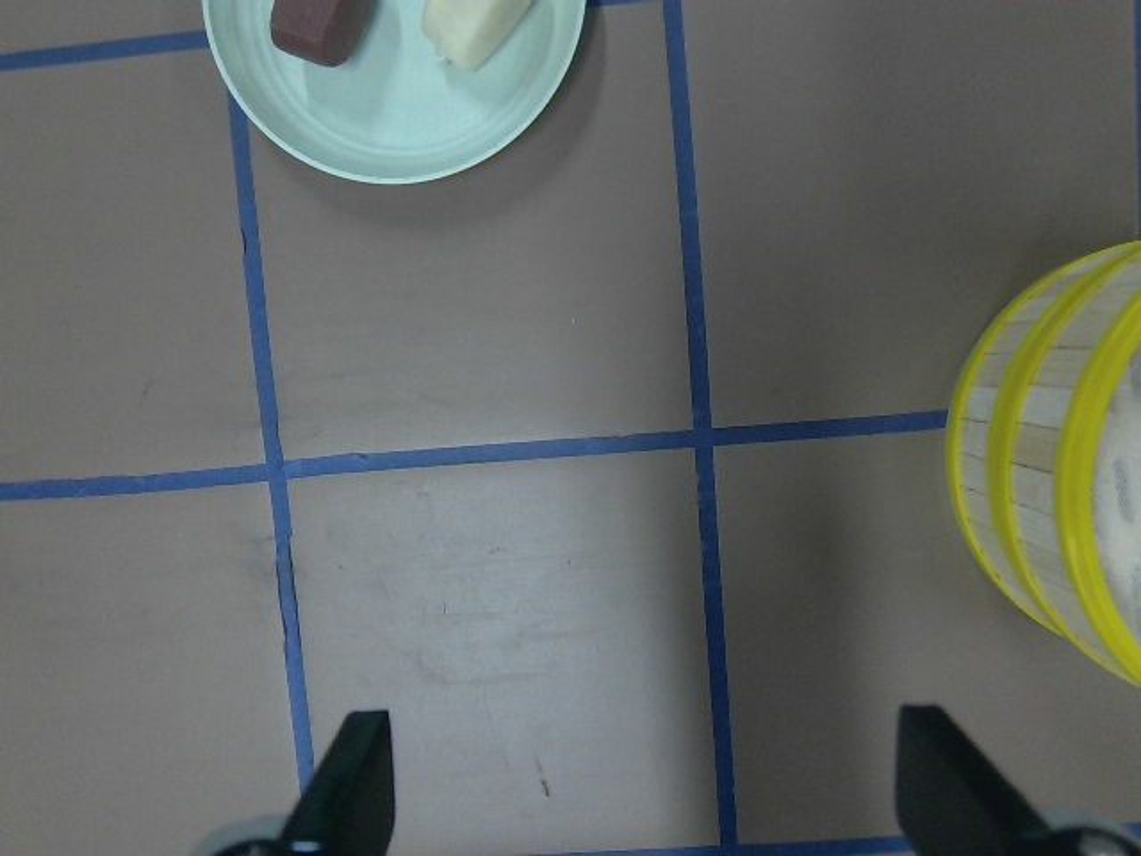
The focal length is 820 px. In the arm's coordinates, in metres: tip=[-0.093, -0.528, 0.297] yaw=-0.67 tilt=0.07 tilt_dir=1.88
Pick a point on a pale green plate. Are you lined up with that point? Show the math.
Pale green plate: at (389, 116)
Going straight down, the gripper lands at: (629, 498)
Gap right in the picture ≈ -0.129 m
Gap up in the picture ≈ 0.208 m
Picture right, in the arm's axes = (cos(yaw), sin(yaw)) = (cos(-0.67), sin(-0.67)) = (0.784, -0.621)
Picture up, in the arm's axes = (-sin(yaw), cos(yaw)) = (0.621, 0.784)
Move = gap right × picture right + gap up × picture up = -0.129 × (0.784, -0.621) + 0.208 × (0.621, 0.784) = (0.028, 0.243) m
New position = tip + move = (-0.093, -0.528) + (0.028, 0.243) = (-0.065, -0.285) m
Length of the move = √(0.028² + 0.243²) = 0.245 m
Lined up (within 0.02 m)? 0.245 ≥ 0.02, so no
